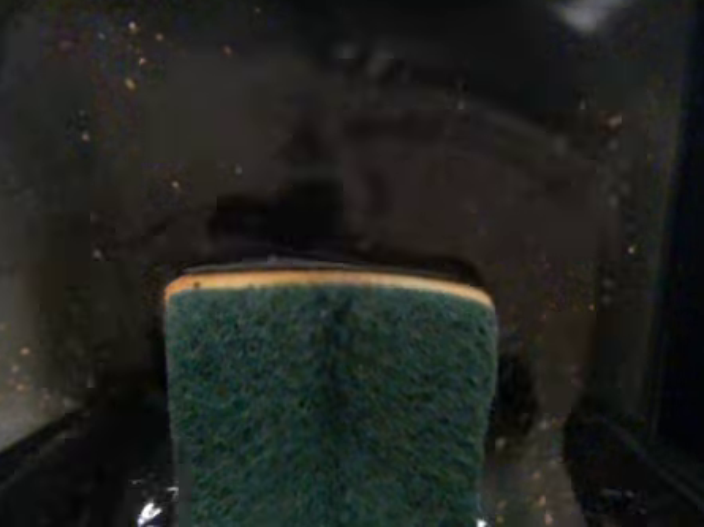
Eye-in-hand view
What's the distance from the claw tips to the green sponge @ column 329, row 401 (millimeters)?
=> 6 millimetres
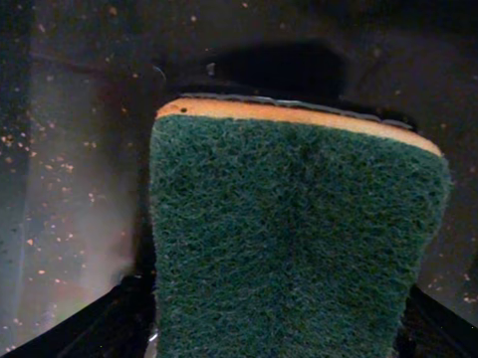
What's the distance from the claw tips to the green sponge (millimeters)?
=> 29 millimetres
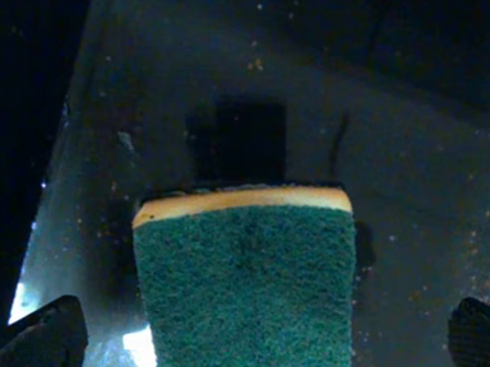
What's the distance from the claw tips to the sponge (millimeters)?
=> 9 millimetres
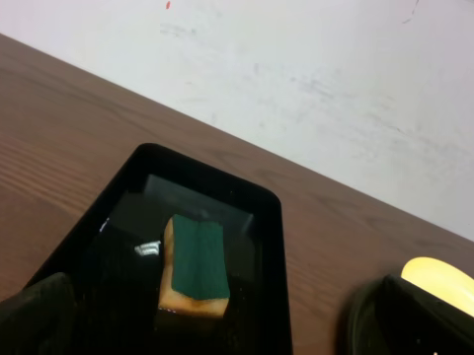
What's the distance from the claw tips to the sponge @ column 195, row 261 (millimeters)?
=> 190 millimetres
